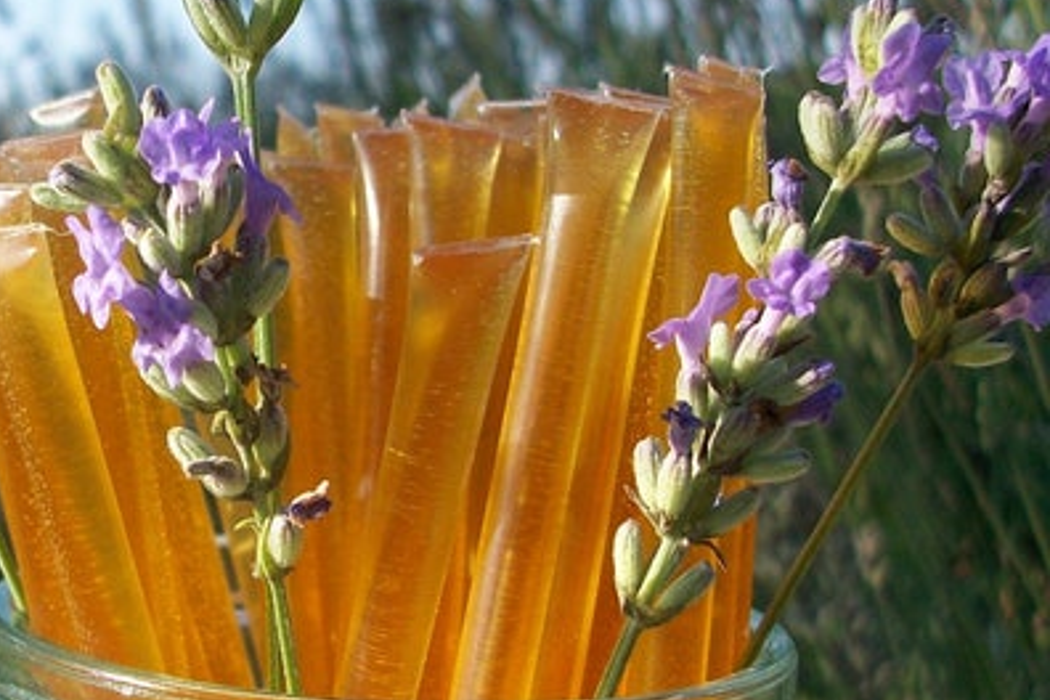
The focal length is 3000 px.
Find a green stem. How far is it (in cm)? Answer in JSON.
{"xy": [247, 117], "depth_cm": 24.4}
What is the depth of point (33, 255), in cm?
26.3
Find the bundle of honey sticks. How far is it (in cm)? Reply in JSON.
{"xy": [401, 603], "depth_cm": 25.5}
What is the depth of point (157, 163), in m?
0.228
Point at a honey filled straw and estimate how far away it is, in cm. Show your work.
Position in the image: (672, 292)
Edges: (666, 685), (714, 64)
Apparent span = sqrt((714 - 666)^2 + (685 - 64)^2) = 623 px
Real span ≈ 5.4 cm
Distance from the camera = focal length * real span / apparent span = 3000 * 5.4 / 623 = 26.0 cm
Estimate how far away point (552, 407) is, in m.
0.256
